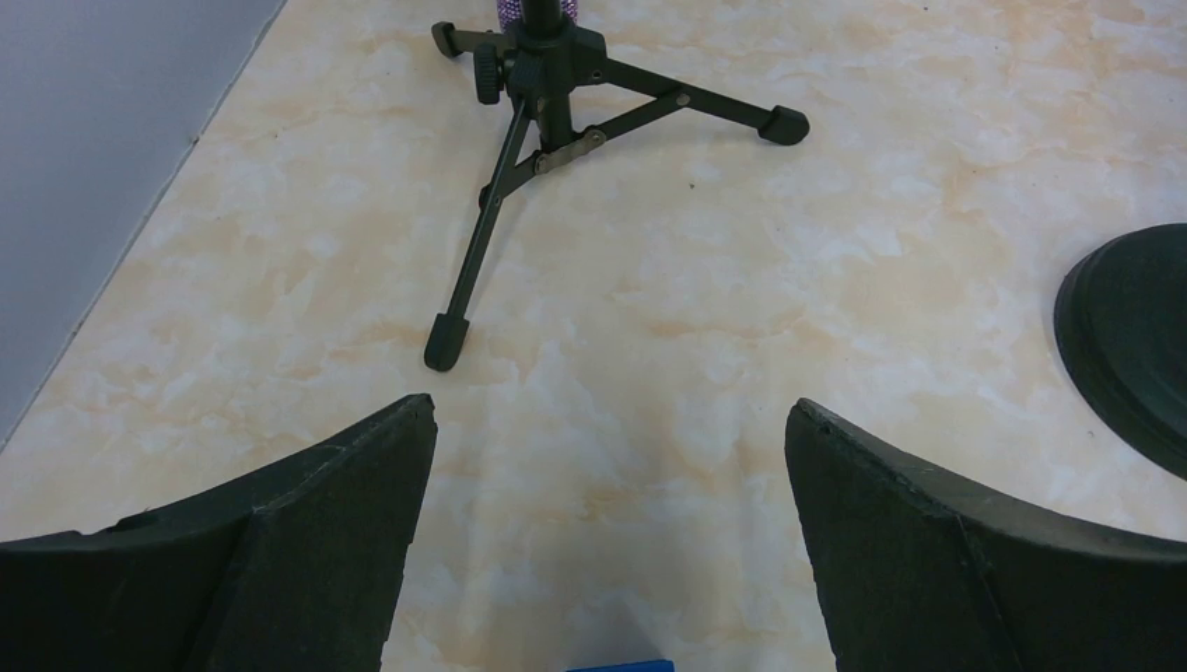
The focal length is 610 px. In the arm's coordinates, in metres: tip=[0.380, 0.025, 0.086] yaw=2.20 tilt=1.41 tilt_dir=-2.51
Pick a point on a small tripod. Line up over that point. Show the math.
Small tripod: pixel (542, 59)
Going straight down, the gripper lands at: (610, 497)
Gap right in the picture ≈ -0.021 m
Gap up in the picture ≈ 0.138 m
Picture right, in the arm's axes = (cos(yaw), sin(yaw)) = (cos(2.20), sin(2.20)) = (-0.589, 0.808)
Picture up, in the arm's axes = (-sin(yaw), cos(yaw)) = (-0.808, -0.589)
Move = gap right × picture right + gap up × picture up = -0.021 × (-0.589, 0.808) + 0.138 × (-0.808, -0.589) = (-0.099, -0.098) m
Goal = tip + move = (0.380, 0.025) + (-0.099, -0.098) = (0.281, -0.073) m
Length of the move = √((-0.099)² + (-0.098)²) = 0.139 m
Lined up to begin with (within 0.02 m)? 0.139 ≥ 0.02, so no
